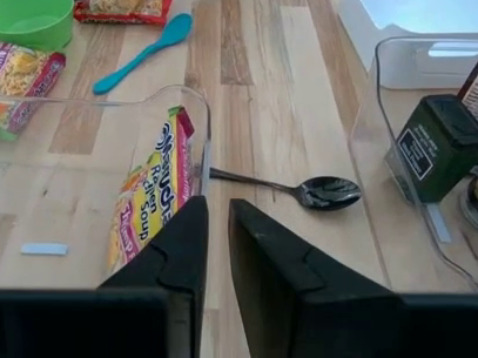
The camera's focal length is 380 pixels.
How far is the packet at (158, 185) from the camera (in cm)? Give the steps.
Real span ≈ 11.5 cm
Edge pixels: (109, 266), (193, 130)
Apparent span = √((193 - 109)² + (266 - 130)²) = 160 px
Depth = focal length × real span / apparent span = 380 × 11.5 / 160 = 27.3 cm
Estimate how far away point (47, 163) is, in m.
0.386
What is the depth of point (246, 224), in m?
0.084
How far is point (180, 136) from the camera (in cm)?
26.8
